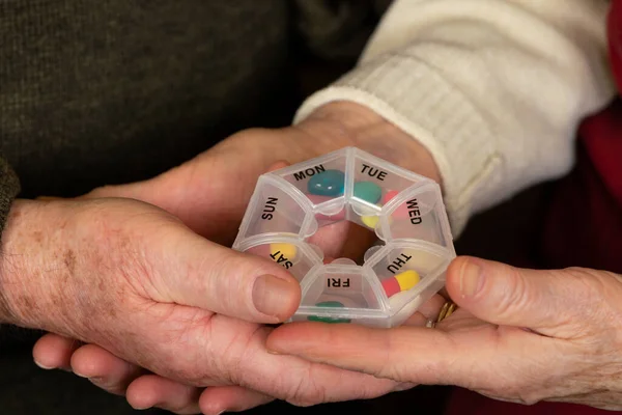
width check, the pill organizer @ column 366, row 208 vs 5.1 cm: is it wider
yes
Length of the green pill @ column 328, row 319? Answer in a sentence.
From one end to the other, the green pill @ column 328, row 319 is roughly 1.7 cm.
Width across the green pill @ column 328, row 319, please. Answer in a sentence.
The real width of the green pill @ column 328, row 319 is roughly 0.9 cm.
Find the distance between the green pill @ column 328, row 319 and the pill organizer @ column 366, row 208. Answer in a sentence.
Measured point to point, the green pill @ column 328, row 319 and the pill organizer @ column 366, row 208 are 6.5 cm apart.
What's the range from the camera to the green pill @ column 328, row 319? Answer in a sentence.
The camera's distance to the green pill @ column 328, row 319 comes out to 43.4 cm.
